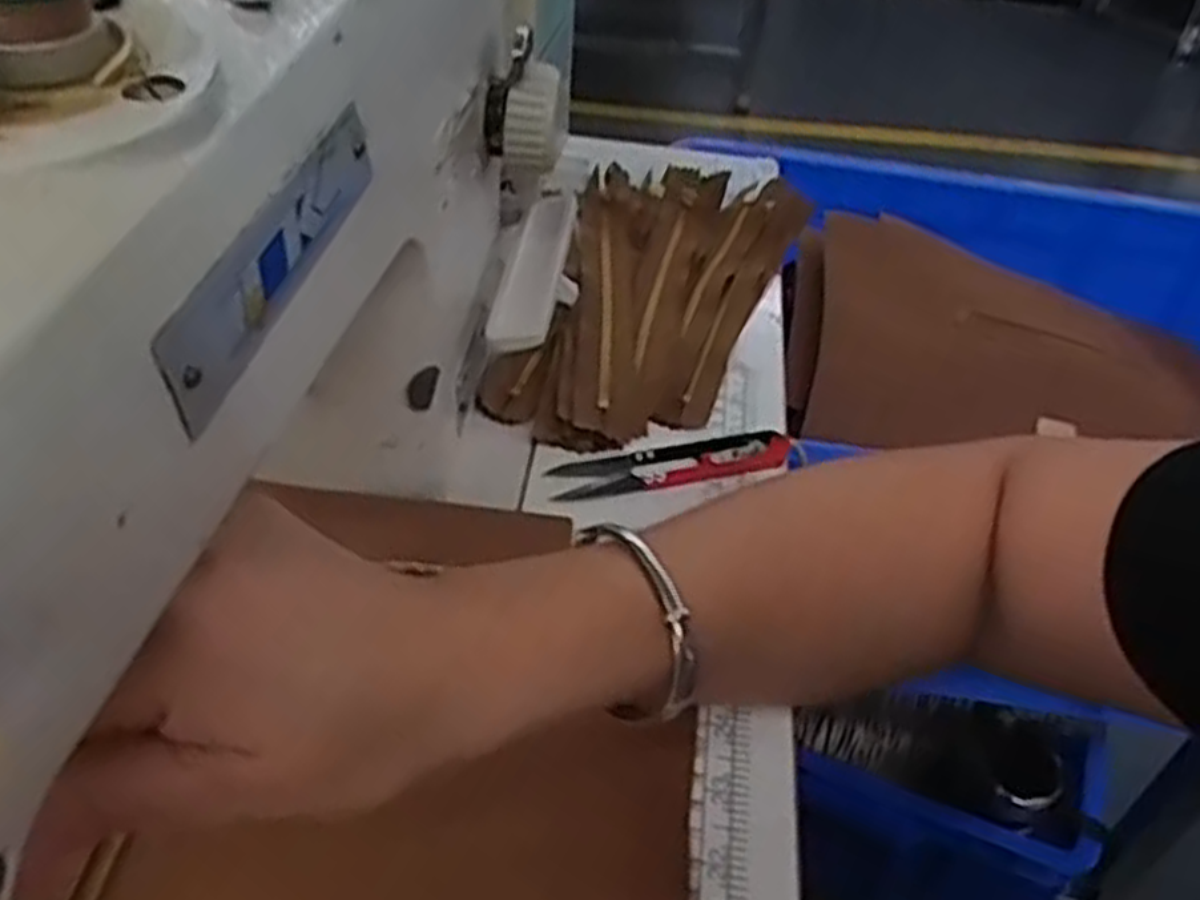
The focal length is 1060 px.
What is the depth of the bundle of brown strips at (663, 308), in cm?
54.2
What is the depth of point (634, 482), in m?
0.46
